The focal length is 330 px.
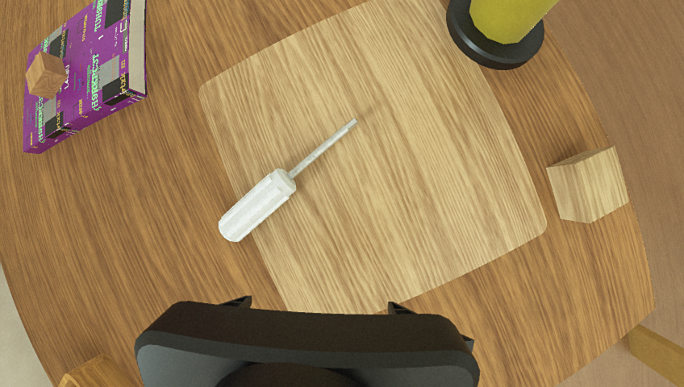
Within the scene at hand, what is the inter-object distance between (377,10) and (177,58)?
0.201m

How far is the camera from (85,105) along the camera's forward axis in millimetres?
264

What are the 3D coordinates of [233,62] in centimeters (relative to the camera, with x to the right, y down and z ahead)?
(-10.0, -12.1, 27.6)

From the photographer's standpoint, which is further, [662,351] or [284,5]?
[662,351]

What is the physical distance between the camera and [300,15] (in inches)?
10.57

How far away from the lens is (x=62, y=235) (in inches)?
12.04

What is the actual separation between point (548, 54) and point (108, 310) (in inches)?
21.10

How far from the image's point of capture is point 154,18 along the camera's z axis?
0.942 ft

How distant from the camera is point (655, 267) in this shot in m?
0.944

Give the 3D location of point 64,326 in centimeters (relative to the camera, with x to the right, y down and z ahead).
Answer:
(-38.3, 18.4, 31.1)

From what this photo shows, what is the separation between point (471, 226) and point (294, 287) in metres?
0.158

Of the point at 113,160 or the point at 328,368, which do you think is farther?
the point at 113,160

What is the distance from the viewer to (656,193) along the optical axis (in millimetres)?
943

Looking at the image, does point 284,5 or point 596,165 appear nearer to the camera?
point 596,165

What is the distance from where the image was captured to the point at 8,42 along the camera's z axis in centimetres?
33.2

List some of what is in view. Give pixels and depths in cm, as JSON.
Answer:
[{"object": "screwdriver", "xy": [271, 193], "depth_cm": 24.7}, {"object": "cube", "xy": [588, 185], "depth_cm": 19.8}, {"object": "book", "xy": [92, 72], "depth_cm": 26.4}]

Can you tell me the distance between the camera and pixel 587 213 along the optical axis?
0.198 m

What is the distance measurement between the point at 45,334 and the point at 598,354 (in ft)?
2.364
